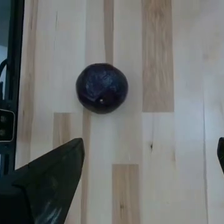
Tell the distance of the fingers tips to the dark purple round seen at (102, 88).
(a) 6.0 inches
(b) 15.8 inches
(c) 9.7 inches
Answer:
a
